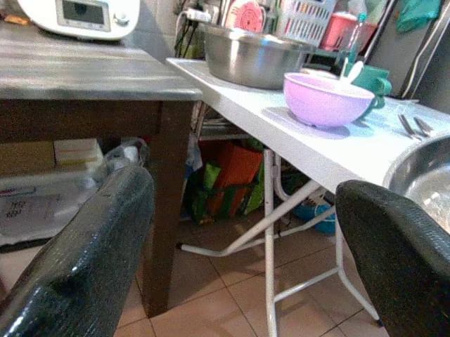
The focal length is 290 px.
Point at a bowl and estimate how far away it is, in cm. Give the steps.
Location: (324, 102)
Opposite edges: (284, 94), (365, 110)
Span in pixels = sqrt((365 - 284)^2 + (110 - 94)^2) = 83 px
True span: about 12.7 cm
Depth = focal length * true span / span in pixels = 290 * 12.7 / 83 = 44.4 cm
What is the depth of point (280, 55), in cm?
61.4
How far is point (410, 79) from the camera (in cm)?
117.7
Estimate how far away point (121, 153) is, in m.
1.063
